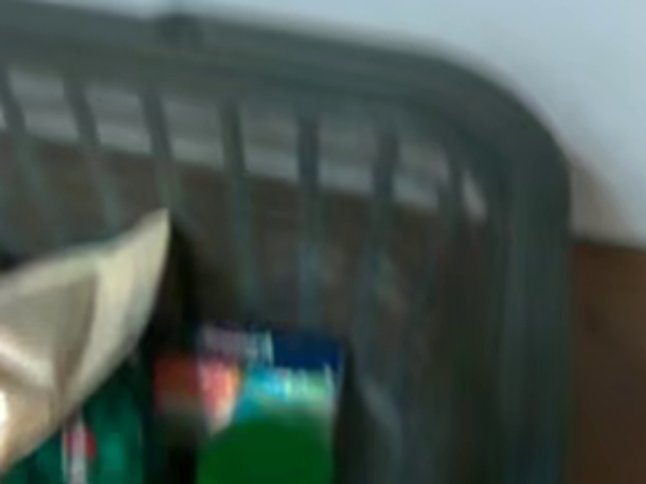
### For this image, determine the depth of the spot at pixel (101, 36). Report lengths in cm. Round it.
34 cm

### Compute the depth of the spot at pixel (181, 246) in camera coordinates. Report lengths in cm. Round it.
44 cm

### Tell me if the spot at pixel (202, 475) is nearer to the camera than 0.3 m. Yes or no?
No

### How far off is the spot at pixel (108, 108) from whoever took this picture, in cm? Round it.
37 cm

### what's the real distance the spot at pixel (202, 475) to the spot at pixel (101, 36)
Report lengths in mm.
209 mm

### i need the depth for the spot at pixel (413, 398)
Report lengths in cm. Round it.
47 cm

